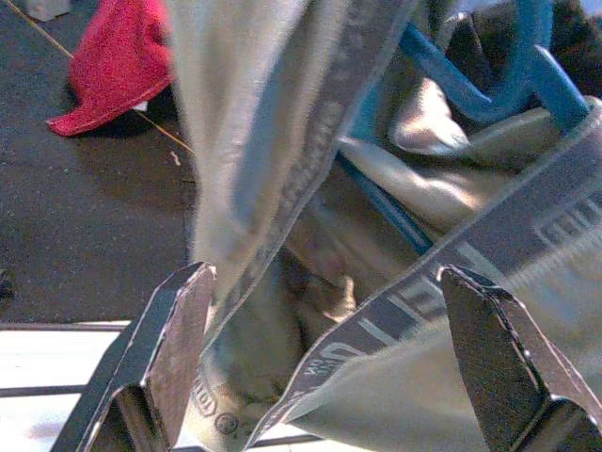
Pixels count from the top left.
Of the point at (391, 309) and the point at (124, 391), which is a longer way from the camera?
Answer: The point at (391, 309)
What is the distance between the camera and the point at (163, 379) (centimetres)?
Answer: 7.2 cm
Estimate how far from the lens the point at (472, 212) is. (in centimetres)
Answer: 11.3 cm
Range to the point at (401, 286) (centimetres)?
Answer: 12.4 cm
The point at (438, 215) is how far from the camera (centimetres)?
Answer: 12.0 cm
